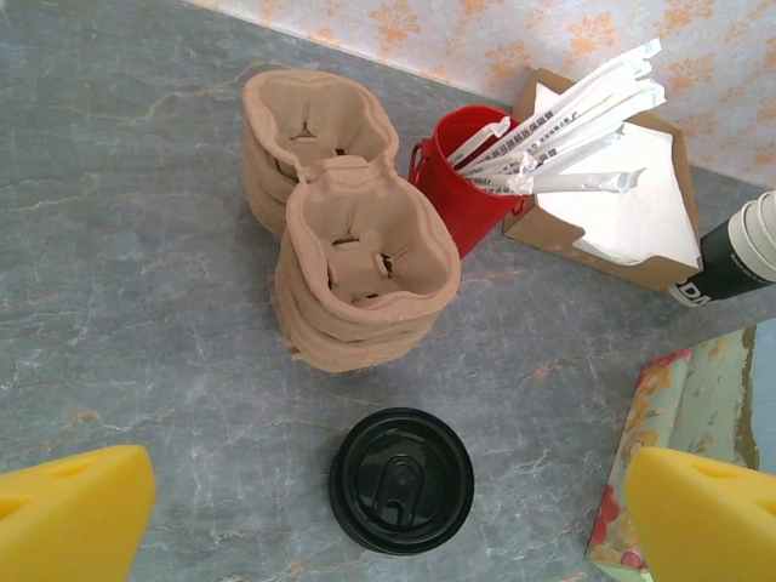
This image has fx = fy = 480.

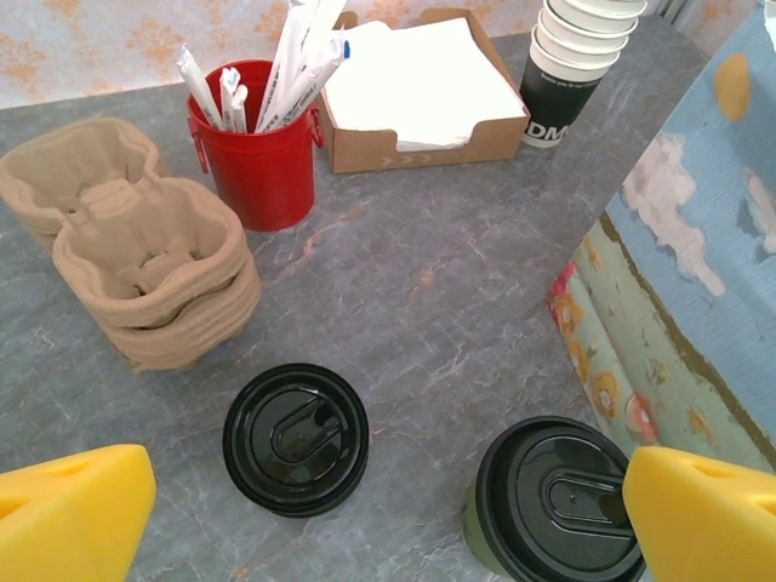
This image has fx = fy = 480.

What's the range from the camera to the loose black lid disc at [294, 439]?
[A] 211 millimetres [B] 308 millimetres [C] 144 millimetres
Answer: B
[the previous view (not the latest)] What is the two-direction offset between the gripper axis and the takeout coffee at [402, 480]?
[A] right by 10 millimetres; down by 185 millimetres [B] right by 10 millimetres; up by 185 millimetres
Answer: A
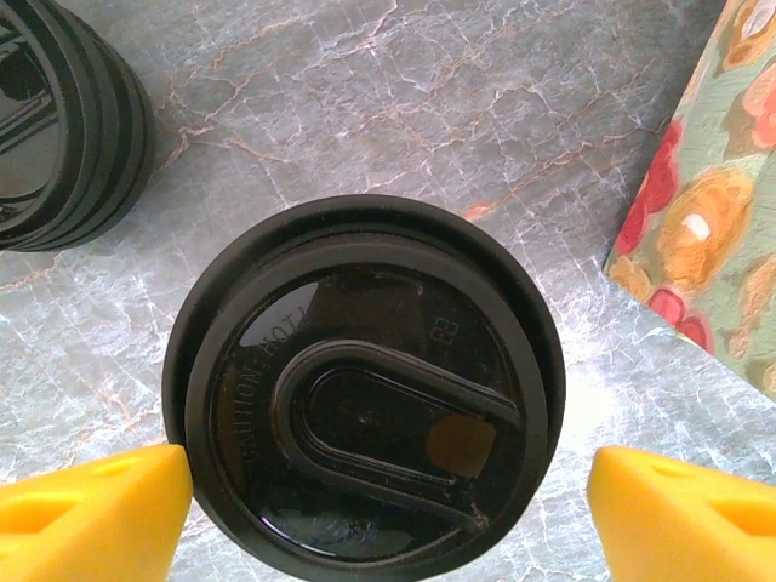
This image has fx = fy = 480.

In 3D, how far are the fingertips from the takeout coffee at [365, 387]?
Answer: 16 millimetres
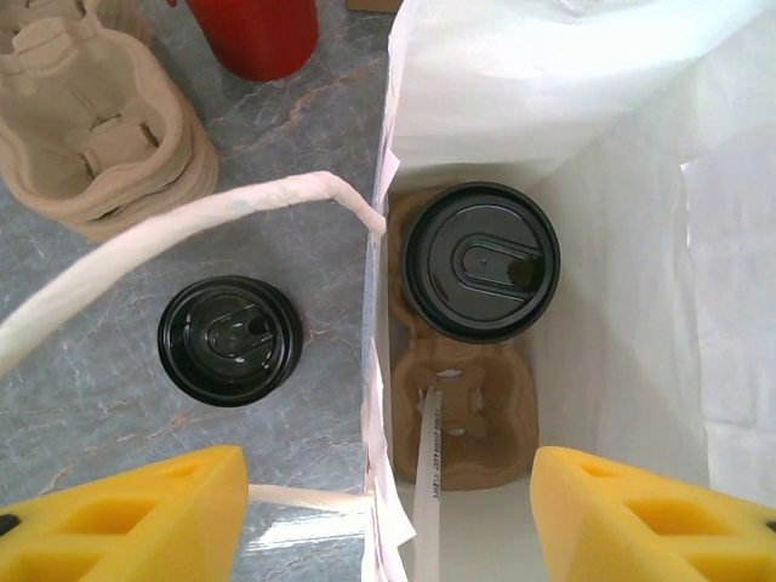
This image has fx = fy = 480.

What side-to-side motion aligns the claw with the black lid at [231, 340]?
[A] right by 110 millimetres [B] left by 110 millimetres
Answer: B
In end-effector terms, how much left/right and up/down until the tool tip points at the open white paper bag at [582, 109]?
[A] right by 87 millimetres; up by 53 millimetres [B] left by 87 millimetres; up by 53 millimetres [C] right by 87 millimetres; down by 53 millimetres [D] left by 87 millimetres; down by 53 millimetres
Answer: A
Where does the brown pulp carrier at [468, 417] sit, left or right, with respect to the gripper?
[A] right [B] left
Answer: A
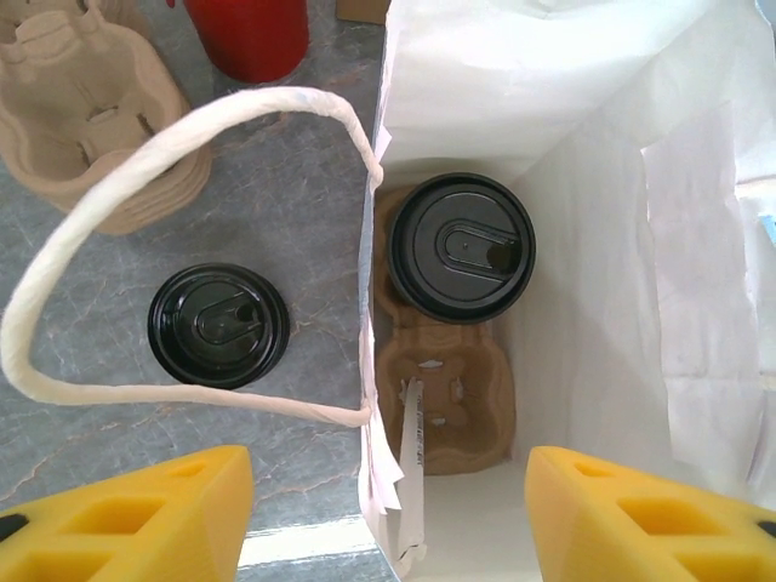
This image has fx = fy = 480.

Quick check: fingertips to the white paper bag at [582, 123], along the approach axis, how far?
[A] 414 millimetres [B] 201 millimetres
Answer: B
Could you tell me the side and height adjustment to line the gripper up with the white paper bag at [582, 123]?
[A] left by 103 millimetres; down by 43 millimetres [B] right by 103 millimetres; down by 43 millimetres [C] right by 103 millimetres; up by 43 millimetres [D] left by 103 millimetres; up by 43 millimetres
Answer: C
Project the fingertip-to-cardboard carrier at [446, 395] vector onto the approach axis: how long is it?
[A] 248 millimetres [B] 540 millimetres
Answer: A
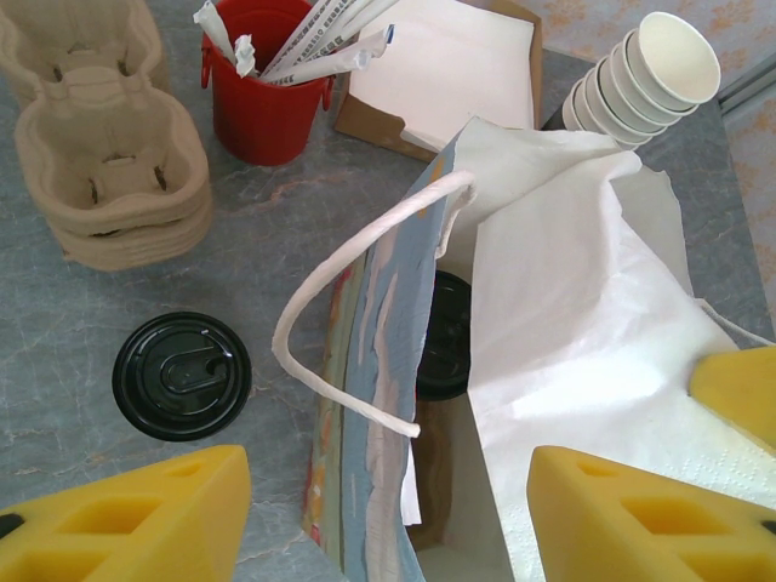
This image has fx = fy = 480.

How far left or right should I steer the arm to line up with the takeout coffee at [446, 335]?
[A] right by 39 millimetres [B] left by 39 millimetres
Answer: A
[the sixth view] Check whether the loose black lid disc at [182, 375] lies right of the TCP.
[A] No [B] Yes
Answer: A
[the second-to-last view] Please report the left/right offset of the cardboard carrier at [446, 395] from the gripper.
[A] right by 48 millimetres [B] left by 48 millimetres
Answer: A
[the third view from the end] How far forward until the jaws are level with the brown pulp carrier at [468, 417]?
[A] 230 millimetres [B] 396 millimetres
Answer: A
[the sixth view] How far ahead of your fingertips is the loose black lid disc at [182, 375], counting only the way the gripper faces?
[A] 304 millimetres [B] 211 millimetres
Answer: B
